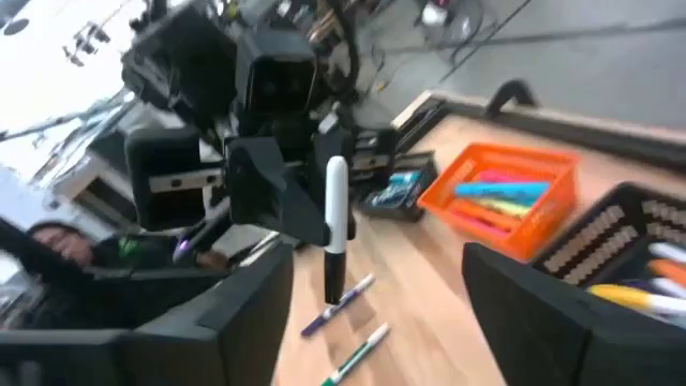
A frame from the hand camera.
Would the jaws have to travel up or down in the wrist-cam image to be aimed directly at the black basket near (598, 255)?
down
From the fingertips, how far forward (along the gripper axis) is the orange basket near (534, 165) in meters?
0.273
What's the depth to the black basket near (598, 255) in meters?
0.292
do i go right to grab the orange basket near (534, 165)? (Y/N)
Y.
Sideways distance, fingertips to the black basket near (598, 255) in meters?
0.205 to the right
How far away is the marker near (362, 350) from the hand's fingertips in meters?
0.343
